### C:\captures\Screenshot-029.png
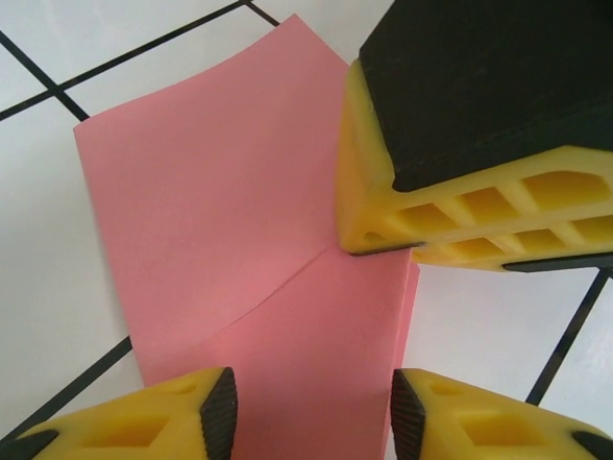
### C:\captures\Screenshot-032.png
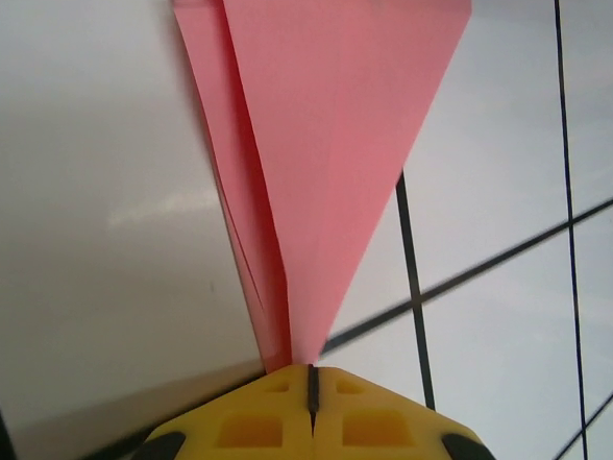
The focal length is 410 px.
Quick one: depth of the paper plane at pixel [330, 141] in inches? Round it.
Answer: 4 inches
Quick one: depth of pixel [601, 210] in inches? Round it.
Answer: 8 inches
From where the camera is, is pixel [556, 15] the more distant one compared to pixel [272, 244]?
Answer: yes
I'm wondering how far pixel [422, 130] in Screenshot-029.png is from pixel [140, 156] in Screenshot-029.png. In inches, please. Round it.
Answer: 5 inches
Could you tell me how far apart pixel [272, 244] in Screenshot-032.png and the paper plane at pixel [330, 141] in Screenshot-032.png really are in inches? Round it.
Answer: 1 inch
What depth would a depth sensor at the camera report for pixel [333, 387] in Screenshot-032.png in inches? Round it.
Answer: 3 inches
